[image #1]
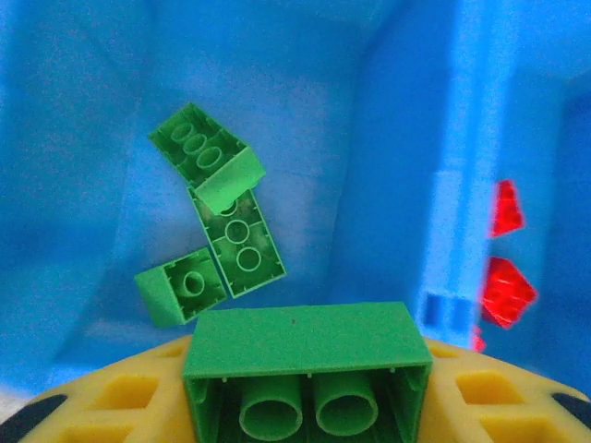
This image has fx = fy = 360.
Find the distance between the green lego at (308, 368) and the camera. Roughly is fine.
7 cm.
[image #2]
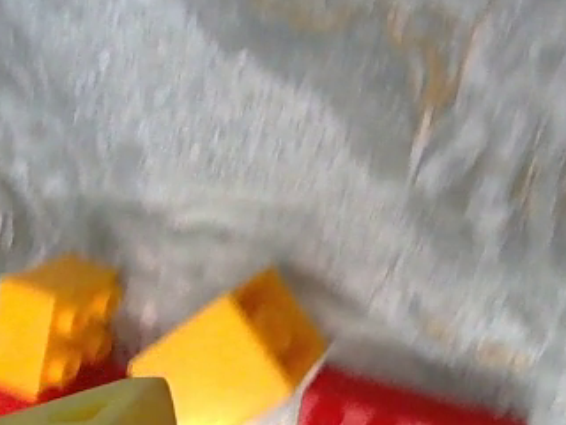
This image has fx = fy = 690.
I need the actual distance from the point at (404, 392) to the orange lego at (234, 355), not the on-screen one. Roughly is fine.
5 cm.
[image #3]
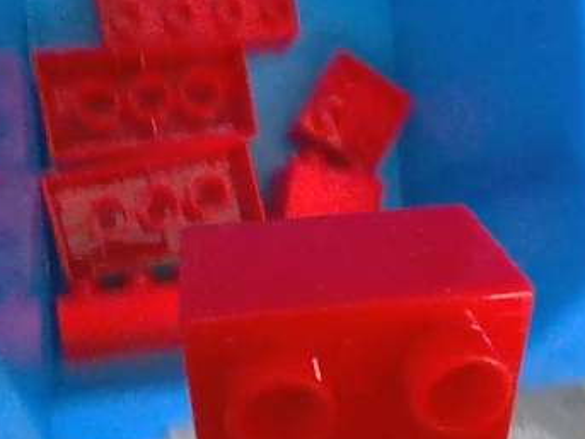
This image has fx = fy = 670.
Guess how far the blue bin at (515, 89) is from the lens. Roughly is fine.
18 cm.
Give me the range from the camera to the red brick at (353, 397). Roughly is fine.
6 cm.
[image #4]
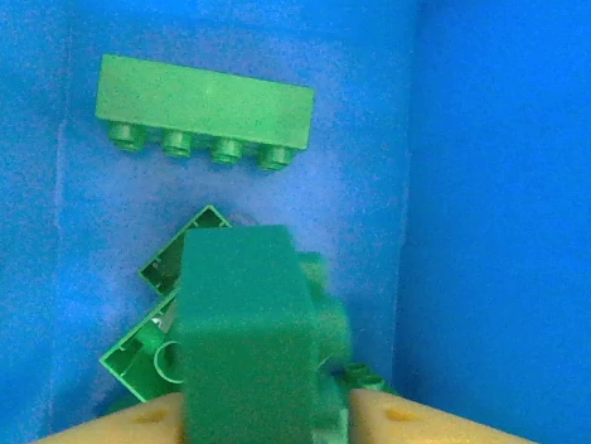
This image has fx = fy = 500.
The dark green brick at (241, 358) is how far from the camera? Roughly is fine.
6 cm.
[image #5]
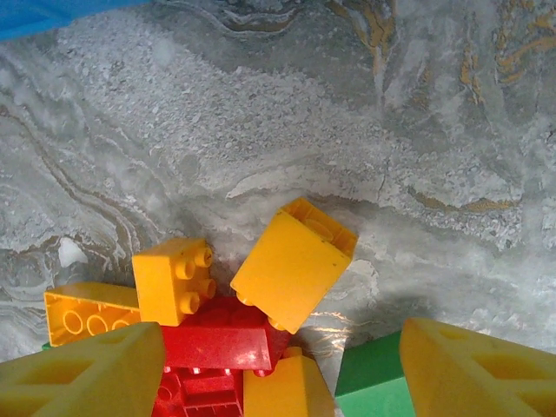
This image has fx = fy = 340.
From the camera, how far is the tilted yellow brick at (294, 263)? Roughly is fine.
12 cm.
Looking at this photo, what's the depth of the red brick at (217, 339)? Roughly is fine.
14 cm.
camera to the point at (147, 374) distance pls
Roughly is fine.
8 cm.
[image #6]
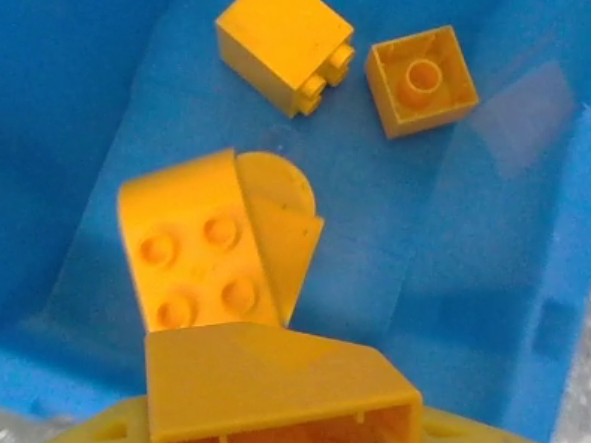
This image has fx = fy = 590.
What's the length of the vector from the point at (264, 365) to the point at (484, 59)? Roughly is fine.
18 cm.
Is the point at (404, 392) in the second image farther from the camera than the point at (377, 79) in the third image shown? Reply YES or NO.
NO.
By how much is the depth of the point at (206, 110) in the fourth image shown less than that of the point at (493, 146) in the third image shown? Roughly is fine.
5 cm.
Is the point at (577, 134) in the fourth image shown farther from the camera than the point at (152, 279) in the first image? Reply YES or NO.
NO.
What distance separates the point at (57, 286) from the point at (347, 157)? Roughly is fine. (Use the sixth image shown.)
12 cm.
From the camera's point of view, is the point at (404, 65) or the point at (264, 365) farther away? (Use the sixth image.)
The point at (404, 65).
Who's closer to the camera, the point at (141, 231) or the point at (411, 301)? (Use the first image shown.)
The point at (411, 301).
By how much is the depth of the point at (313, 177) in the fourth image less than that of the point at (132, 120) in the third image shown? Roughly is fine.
3 cm.
